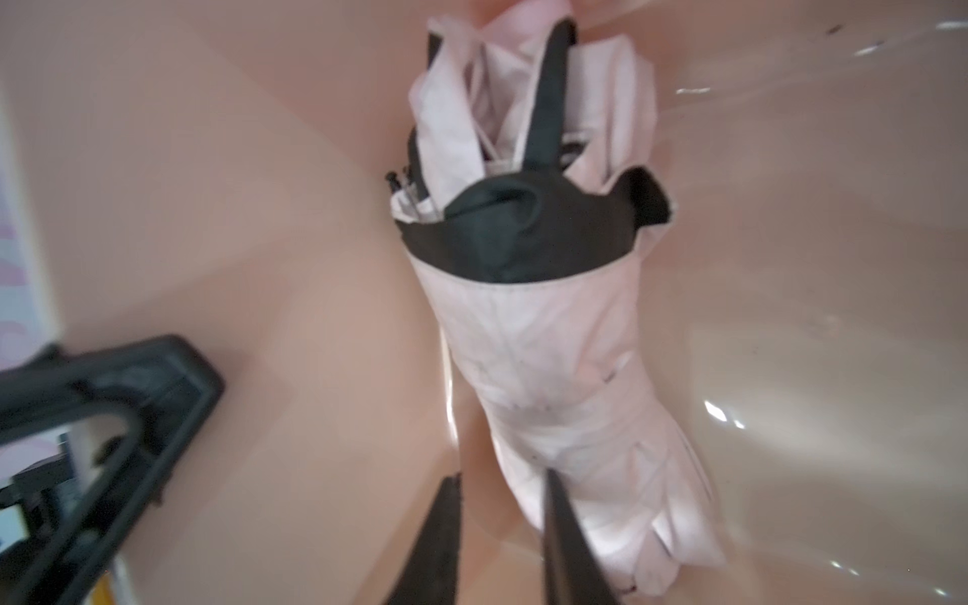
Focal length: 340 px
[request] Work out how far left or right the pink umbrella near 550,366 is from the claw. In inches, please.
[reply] right by 0.5 in
